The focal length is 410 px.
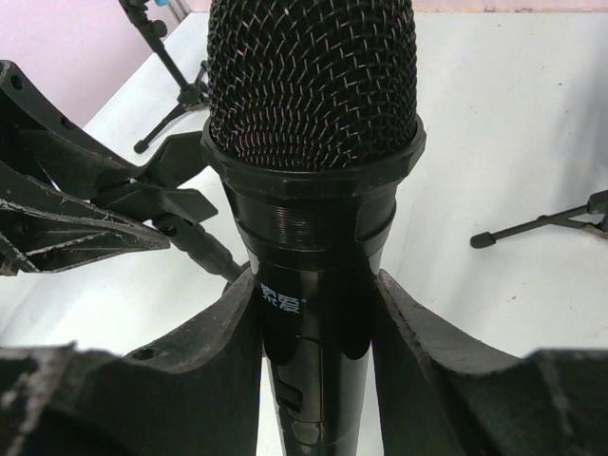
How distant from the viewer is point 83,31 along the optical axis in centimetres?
79.1

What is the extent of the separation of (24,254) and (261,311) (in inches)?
7.46

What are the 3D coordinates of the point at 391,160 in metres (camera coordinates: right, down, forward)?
(0.018, -0.013, 0.081)

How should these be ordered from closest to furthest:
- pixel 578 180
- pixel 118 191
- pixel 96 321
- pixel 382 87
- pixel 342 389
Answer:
pixel 382 87 < pixel 342 389 < pixel 118 191 < pixel 578 180 < pixel 96 321

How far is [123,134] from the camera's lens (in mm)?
720

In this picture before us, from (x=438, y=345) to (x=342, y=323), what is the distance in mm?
37

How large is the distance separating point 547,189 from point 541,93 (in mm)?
142

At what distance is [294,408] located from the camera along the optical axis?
0.447 ft

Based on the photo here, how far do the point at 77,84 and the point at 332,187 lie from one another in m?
0.89

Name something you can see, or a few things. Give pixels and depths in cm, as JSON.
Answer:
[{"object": "black microphone", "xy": [313, 94], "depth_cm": 7.5}]

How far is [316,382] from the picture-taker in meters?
0.12

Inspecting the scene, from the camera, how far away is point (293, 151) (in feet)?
0.26

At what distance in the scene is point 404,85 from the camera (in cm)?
8.0

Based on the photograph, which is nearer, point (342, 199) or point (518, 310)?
point (342, 199)

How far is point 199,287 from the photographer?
1.587 feet

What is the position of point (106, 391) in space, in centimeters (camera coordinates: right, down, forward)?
(-1.9, 1.6, 4.0)

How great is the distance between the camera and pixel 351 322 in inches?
4.41

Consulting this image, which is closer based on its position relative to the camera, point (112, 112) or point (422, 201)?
point (422, 201)
